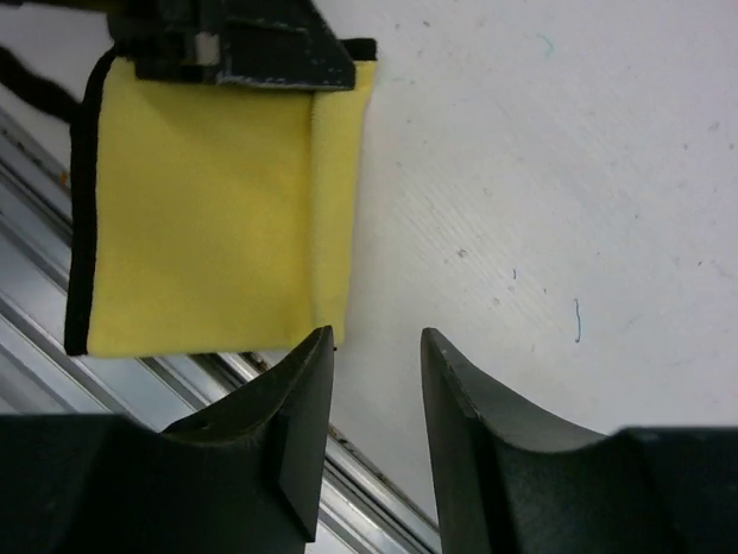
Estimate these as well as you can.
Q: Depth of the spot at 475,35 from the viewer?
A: 250mm
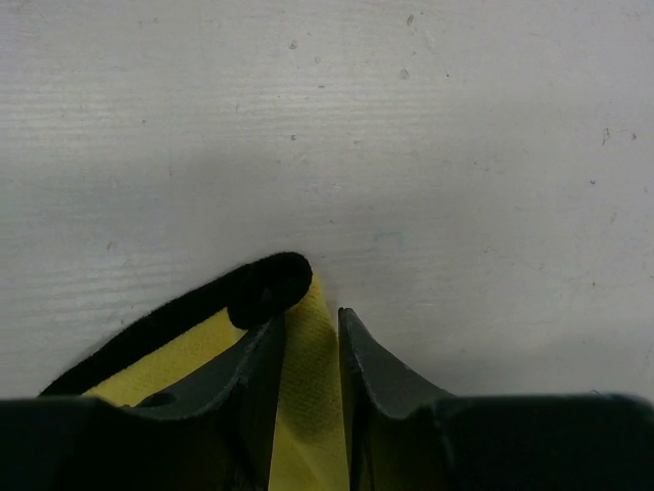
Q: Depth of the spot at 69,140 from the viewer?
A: 128mm
